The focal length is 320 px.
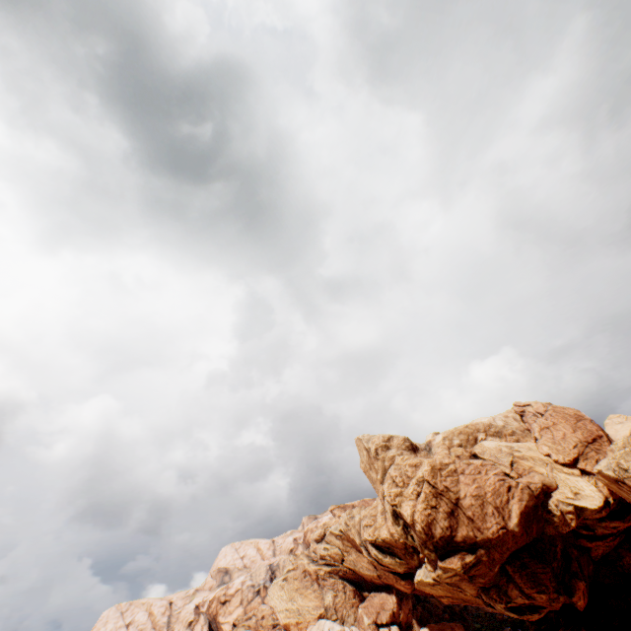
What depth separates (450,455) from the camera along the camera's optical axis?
6194 cm

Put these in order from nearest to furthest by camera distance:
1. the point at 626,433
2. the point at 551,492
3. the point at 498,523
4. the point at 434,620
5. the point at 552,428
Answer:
the point at 498,523 → the point at 551,492 → the point at 552,428 → the point at 626,433 → the point at 434,620

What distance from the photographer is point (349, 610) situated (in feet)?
251

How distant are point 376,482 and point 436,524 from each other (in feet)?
70.0

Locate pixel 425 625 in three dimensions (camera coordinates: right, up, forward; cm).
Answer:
(2430, -6855, 6975)

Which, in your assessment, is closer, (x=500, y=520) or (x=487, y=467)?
(x=500, y=520)

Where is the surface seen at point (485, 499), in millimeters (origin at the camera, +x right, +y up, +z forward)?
(25976, -28084, 48188)

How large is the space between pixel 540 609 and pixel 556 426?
28.9m

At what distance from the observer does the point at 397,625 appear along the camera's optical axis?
7019cm

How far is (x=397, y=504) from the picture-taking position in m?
53.5

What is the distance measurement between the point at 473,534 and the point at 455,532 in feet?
8.01

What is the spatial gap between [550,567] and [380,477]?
2803 centimetres

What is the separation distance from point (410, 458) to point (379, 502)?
25.6m

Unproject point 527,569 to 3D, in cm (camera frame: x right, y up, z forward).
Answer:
(3317, -3963, 4925)

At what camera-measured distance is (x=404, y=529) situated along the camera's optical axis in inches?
2115

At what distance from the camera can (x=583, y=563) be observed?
162 feet

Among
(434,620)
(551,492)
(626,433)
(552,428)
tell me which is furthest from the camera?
(434,620)

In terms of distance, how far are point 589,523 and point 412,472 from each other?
88.8 feet

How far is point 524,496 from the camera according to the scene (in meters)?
47.7

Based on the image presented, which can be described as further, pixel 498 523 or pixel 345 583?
pixel 345 583

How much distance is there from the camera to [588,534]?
50.4 metres

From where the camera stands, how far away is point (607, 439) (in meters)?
55.5

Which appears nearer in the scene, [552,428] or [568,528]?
[568,528]
